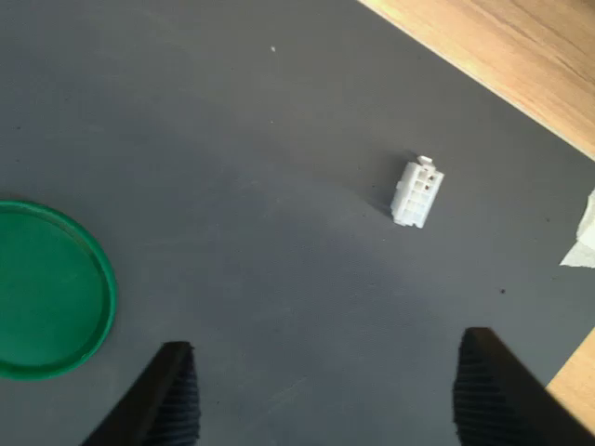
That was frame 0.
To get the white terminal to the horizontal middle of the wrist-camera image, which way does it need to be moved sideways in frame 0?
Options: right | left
left
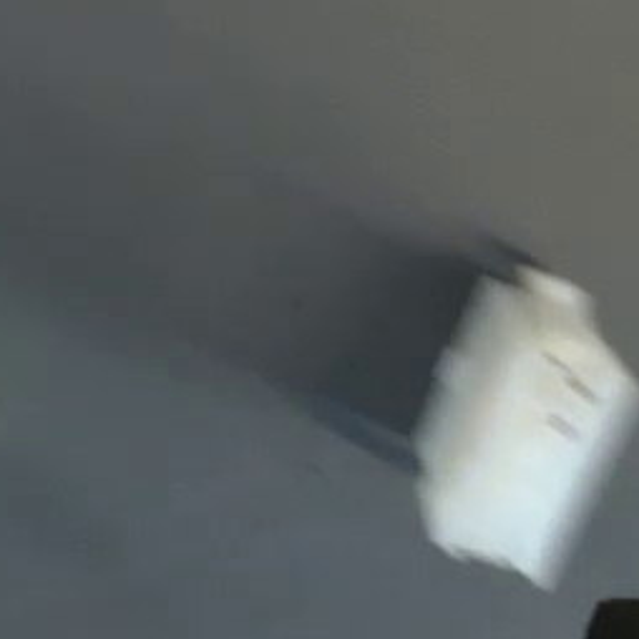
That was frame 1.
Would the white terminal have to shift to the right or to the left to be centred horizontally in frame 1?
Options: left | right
left
